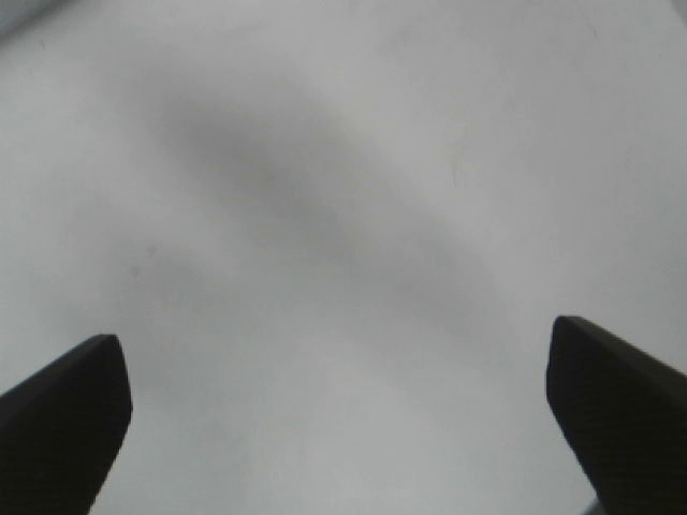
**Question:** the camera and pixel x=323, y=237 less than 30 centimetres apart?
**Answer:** yes

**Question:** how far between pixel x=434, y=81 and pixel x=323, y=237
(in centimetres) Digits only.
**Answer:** 8.3

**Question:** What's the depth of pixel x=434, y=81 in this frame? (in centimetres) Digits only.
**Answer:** 22.9

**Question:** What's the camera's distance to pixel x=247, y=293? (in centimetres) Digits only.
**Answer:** 20.9

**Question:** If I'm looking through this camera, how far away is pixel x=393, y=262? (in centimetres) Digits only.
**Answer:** 22.3

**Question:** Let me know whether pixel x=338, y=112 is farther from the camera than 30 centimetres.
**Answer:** no

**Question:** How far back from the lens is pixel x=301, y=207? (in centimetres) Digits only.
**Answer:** 21.6

